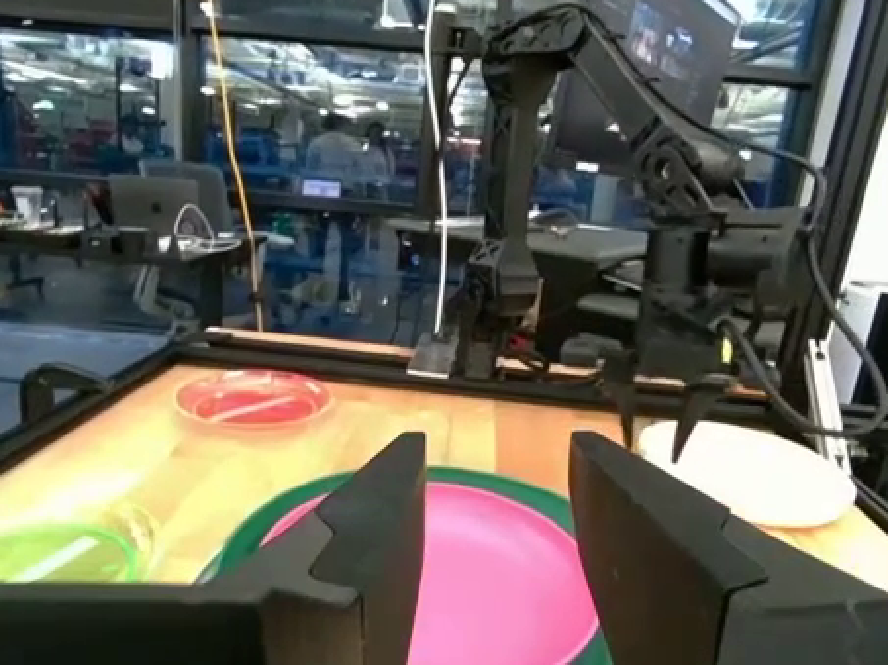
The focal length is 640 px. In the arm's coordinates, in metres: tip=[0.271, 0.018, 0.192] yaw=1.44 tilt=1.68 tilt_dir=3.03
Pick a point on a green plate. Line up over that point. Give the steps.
Green plate: pixel (53, 552)
Going straight down, the gripper lands: below the image
Offset right in the image ~ -0.225 m
Offset up in the image ~ 0.237 m
Image right, in the arm's axes = (cos(yaw), sin(yaw)) = (cos(1.44), sin(1.44)) = (0.130, 0.991)
Image up, in the arm's axes = (-sin(yaw), cos(yaw)) = (-0.991, 0.130)
Move = offset right * image right + offset up * image up = -0.225 * (0.130, 0.991) + 0.237 * (-0.991, 0.130) = (-0.264, -0.192) m
New position = tip + move = (0.271, 0.018) + (-0.264, -0.192) = (0.007, -0.174) m
Distance to move = sqrt((-0.264)**2 + (-0.192)**2) = 0.326 m
Lined up before the move (within 0.02 m)? 0.326 >= 0.02, so no
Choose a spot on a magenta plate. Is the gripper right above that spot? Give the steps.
Magenta plate: pixel (506, 616)
Going straight down, the gripper lands: below the image
Offset right in the image ~ 0.044 m
Offset up in the image ~ 0.192 m
Image right, in the arm's axes = (cos(yaw), sin(yaw)) = (cos(1.44), sin(1.44)) = (0.130, 0.991)
Image up, in the arm's axes = (-sin(yaw), cos(yaw)) = (-0.991, 0.130)
Move = offset right * image right + offset up * image up = 0.044 * (0.130, 0.991) + 0.192 * (-0.991, 0.130) = (-0.185, 0.069) m
New position = tip + move = (0.271, 0.018) + (-0.185, 0.069) = (0.086, 0.087) m
Distance to move = sqrt((-0.185)**2 + 0.069**2) = 0.197 m
Lined up (within 0.02 m)? 0.197 >= 0.02, so no
